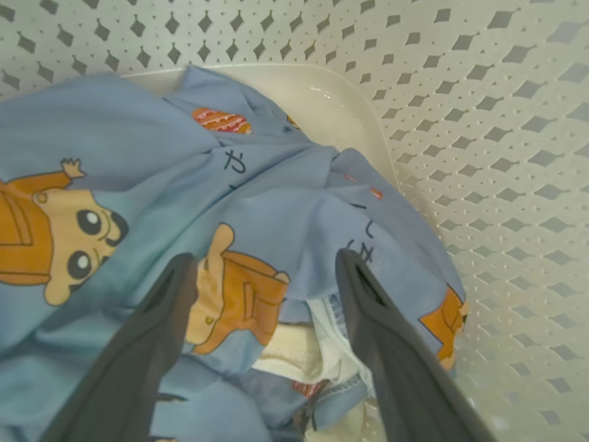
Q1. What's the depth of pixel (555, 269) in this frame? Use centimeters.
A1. Depth: 13.1 cm.

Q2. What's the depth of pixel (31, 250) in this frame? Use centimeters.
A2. Depth: 9.8 cm.

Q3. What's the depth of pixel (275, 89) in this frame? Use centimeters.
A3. Depth: 16.0 cm.

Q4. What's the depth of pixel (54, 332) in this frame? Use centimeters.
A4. Depth: 10.5 cm.

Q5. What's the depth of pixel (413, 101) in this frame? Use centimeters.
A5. Depth: 15.3 cm.

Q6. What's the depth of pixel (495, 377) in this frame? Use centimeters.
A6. Depth: 15.5 cm.

